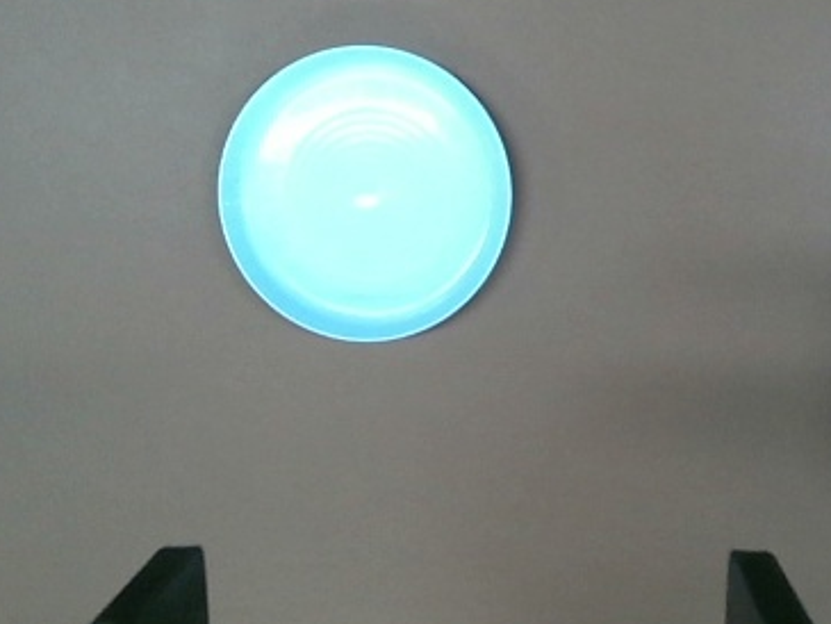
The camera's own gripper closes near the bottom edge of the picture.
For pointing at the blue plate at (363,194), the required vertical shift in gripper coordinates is up.
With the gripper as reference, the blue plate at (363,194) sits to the left.
